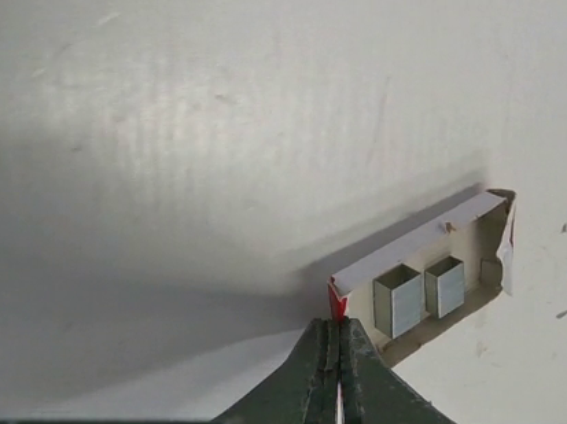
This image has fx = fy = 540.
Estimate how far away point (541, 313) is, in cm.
22.5
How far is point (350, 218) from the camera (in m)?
0.153
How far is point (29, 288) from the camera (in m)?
0.110
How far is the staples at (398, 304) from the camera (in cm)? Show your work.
Physical span ≈ 2.0 cm
Endpoints: (397, 267), (400, 334)
Span in the image = sqrt((400 - 397)^2 + (334 - 267)^2) = 67 px
Distance from the camera = focal length * physical span / span in the image = 540 * 2.0 / 67 = 16.1 cm
